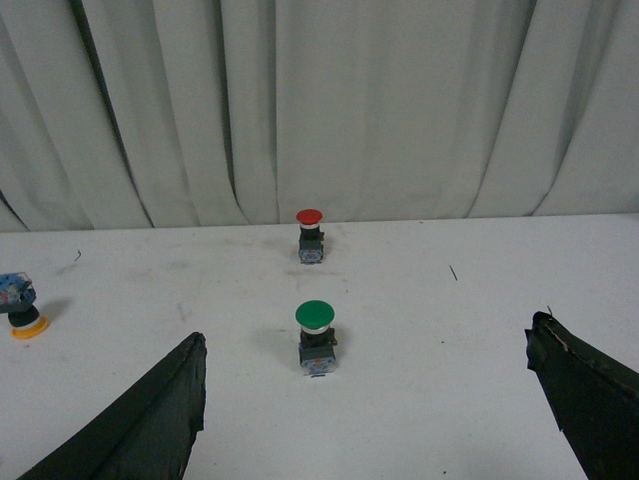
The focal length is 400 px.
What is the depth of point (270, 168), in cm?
64.2
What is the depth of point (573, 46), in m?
0.532
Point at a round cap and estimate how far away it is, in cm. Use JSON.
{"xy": [314, 314], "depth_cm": 39.0}
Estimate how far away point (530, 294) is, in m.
0.525
